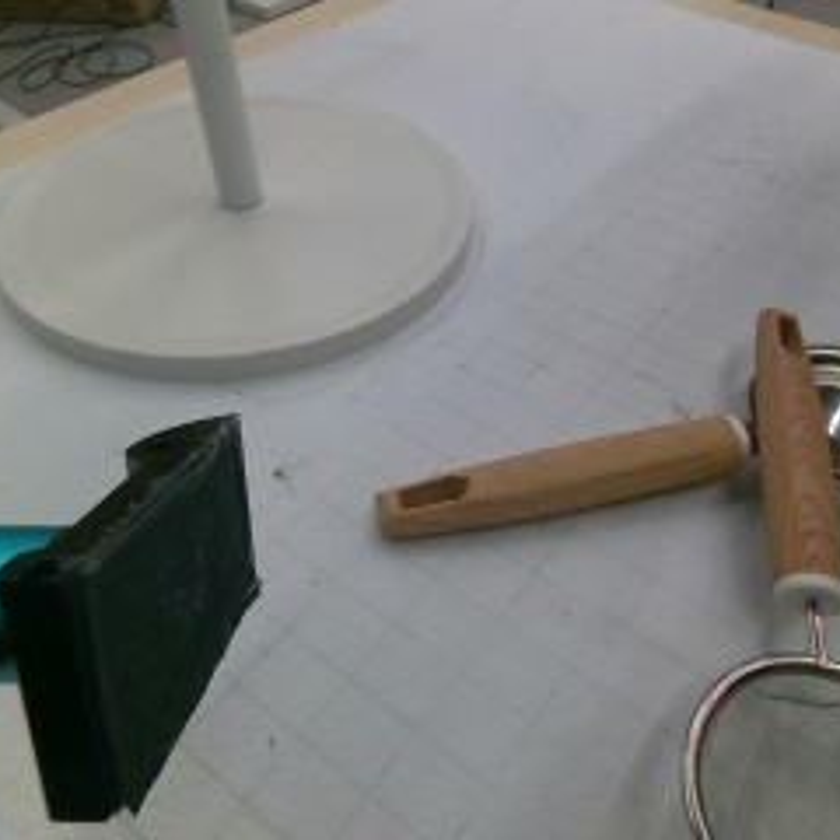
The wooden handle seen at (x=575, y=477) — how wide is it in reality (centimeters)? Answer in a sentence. The wooden handle seen at (x=575, y=477) is roughly 1.9 cm across.
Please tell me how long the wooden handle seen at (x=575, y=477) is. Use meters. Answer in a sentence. Tip to tip, the wooden handle seen at (x=575, y=477) measures about 0.122 m.
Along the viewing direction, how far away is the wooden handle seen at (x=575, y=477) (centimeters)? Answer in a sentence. The camera sees the wooden handle seen at (x=575, y=477) at a depth of 23.9 cm.
